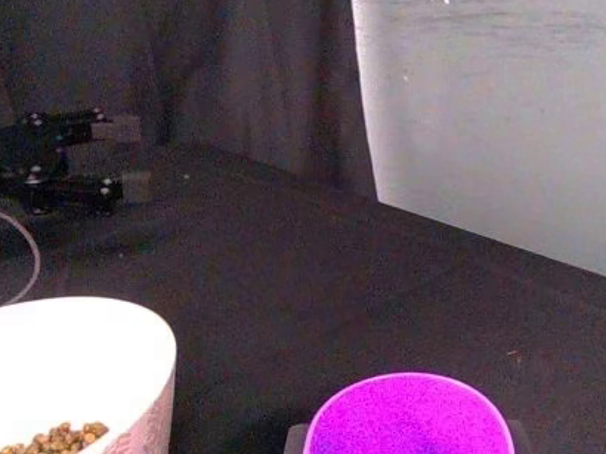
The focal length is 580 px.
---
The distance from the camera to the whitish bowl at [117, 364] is 11 in.
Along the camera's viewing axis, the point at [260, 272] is 18 in out.
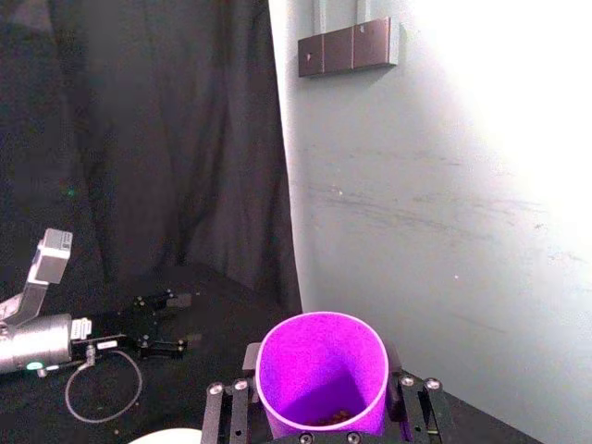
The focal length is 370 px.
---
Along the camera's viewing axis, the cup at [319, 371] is 6 in out.
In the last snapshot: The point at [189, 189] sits 37 in from the camera.
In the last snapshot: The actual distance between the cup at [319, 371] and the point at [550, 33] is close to 26 in.
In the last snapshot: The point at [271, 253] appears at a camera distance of 40 in.
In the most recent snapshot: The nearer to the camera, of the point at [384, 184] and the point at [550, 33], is the point at [550, 33].
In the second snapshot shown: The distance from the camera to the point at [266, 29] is 36 in.
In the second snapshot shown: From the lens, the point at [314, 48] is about 34 in away.
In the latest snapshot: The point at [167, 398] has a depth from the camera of 20 in.
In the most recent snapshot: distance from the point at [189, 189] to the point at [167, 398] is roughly 22 in
